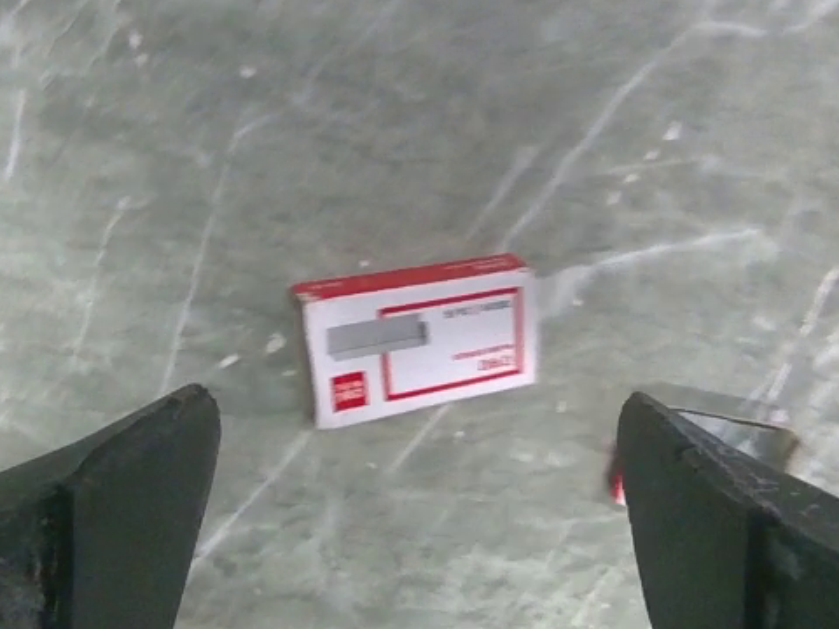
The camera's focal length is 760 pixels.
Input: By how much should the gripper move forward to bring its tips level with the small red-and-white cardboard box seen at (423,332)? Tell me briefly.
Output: Approximately 4.7 centimeters.
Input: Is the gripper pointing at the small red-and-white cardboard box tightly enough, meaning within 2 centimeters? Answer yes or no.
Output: No
